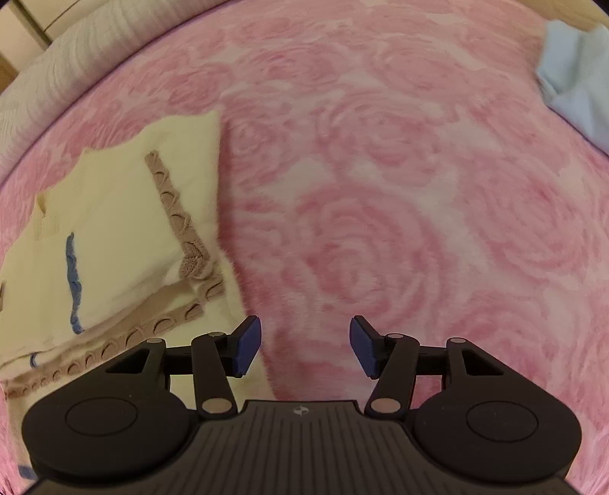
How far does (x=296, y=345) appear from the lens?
0.168 meters

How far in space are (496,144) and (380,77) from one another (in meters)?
0.130

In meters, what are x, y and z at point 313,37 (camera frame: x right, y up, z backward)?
(0.012, 0.283, -0.284)

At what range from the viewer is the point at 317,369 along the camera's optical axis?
0.161 metres

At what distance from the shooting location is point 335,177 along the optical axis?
20.5 cm

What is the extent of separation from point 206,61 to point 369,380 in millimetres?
413

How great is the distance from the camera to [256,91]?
0.853 ft

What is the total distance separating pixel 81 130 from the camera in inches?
13.01

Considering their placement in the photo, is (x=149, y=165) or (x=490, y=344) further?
(x=149, y=165)

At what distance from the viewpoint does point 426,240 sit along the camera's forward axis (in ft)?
0.575

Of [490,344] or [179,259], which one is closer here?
[490,344]

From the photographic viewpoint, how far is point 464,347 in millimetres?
82

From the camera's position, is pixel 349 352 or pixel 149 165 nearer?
pixel 349 352

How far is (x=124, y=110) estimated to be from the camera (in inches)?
12.23

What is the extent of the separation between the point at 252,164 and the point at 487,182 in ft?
0.622

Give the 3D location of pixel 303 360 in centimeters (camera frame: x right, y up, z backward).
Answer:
(-0.1, -6.1, -16.4)

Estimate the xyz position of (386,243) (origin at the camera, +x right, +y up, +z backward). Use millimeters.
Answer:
(54, 10, -180)

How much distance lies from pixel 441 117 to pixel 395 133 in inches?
2.01

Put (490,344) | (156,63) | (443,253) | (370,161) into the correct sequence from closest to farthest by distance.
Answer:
(490,344) < (443,253) < (370,161) < (156,63)

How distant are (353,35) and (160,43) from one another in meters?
0.381

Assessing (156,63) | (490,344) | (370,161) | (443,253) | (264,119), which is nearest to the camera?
(490,344)

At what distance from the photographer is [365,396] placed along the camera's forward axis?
150mm

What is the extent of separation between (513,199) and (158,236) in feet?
0.883
